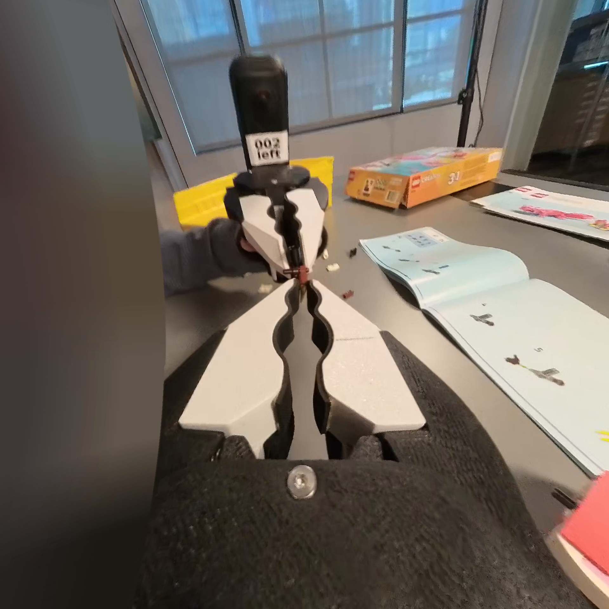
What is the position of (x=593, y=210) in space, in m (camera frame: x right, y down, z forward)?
(0.424, -0.138, 0.374)

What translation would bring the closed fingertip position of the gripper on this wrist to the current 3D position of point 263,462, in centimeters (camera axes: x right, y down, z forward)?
(-0.8, 4.6, -10.0)

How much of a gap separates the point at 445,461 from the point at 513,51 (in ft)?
12.737

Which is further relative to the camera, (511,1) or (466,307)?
(511,1)

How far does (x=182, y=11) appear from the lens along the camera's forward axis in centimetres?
211.6

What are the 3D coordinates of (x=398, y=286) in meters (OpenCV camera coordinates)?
(0.114, -0.022, 0.310)

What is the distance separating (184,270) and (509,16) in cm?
387.4

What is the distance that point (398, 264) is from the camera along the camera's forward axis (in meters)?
0.338

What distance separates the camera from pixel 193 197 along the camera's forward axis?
21.13 inches

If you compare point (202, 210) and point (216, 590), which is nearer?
point (216, 590)

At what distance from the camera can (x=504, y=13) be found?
2.387 m

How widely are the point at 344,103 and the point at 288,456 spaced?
3338 mm

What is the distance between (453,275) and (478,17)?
91.2cm

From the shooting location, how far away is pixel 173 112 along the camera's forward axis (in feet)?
7.905

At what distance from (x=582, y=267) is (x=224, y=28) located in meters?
3.203

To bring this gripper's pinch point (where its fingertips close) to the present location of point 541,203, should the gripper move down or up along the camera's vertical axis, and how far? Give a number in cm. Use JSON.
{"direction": "up", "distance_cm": 15.2}

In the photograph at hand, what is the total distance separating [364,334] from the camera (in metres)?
0.094

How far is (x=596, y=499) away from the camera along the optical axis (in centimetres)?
10.8

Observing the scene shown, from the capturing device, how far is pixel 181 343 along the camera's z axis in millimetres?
289

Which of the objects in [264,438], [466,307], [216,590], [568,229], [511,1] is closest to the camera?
[216,590]

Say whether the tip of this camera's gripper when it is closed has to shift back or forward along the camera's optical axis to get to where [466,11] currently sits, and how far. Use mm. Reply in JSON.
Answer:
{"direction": "forward", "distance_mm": 2295}

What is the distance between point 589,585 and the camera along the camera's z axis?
100 millimetres

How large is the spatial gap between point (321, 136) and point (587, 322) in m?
3.066

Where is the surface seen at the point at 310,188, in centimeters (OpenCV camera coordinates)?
(0.5, -10.3, 22.7)

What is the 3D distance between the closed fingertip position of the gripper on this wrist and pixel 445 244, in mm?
308

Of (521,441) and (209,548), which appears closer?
(209,548)

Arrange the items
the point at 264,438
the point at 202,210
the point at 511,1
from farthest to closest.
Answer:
the point at 511,1, the point at 202,210, the point at 264,438
